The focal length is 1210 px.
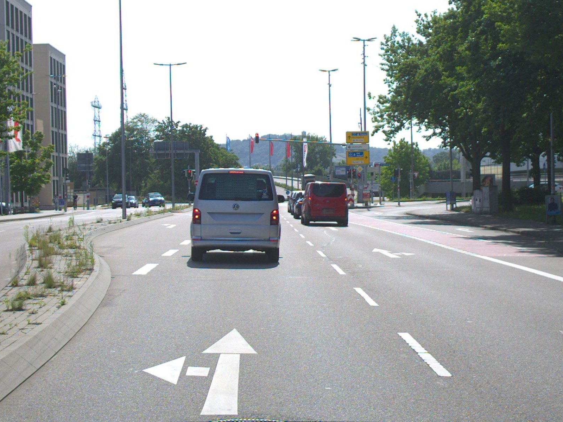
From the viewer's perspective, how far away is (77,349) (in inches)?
446

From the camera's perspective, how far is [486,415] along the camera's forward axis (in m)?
8.25

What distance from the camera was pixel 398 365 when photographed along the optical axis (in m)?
10.5

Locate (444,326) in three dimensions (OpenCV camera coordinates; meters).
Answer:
(1.82, 1.28, 13.53)

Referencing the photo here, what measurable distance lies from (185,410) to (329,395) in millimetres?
1180

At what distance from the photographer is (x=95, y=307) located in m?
14.1

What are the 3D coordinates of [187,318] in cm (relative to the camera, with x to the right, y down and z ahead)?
(-111, 125, 1409)

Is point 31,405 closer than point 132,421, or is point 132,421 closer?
point 132,421

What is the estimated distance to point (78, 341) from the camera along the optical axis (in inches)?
462

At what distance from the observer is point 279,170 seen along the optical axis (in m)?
24.4

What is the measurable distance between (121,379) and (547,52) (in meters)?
29.9

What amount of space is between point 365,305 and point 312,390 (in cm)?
682

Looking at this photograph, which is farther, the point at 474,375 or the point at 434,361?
the point at 434,361

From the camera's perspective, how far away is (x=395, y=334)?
12727 millimetres

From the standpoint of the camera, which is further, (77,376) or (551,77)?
(551,77)

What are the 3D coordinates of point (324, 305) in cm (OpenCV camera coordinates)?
(57, 123, 1582)

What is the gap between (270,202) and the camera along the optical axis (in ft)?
78.9

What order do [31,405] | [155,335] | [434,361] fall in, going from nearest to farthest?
[31,405]
[434,361]
[155,335]

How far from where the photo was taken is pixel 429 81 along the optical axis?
65.2 meters

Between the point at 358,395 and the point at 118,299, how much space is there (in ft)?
26.5

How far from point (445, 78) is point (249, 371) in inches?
2216

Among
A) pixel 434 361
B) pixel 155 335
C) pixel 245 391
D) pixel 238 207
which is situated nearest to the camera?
pixel 245 391

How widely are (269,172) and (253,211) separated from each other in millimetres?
863
